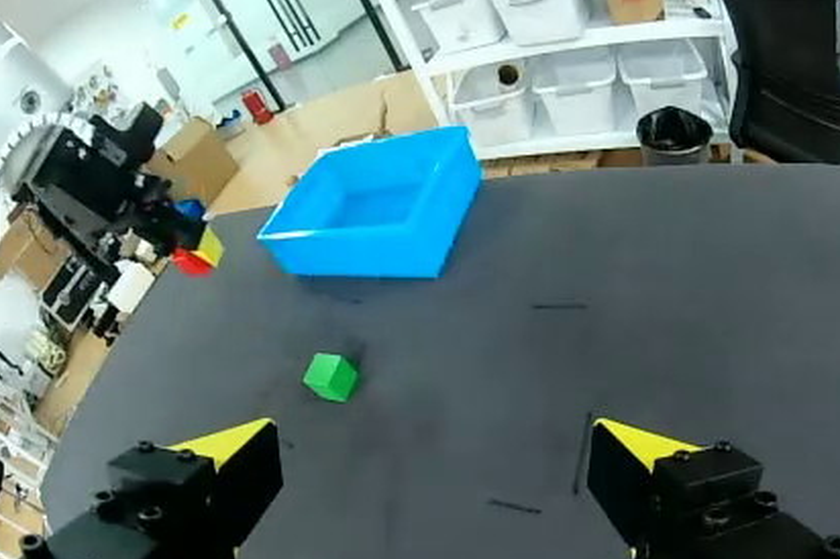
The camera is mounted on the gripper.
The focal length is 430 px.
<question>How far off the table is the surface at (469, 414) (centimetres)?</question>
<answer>0.0</answer>
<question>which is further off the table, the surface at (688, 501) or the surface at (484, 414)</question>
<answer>surface at (688, 501)</answer>
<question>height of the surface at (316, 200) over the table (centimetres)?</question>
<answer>3.5</answer>
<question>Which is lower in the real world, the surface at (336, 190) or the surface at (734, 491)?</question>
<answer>surface at (336, 190)</answer>
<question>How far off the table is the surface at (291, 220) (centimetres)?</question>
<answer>4.8</answer>
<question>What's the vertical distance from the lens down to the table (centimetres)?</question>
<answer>27.5</answer>
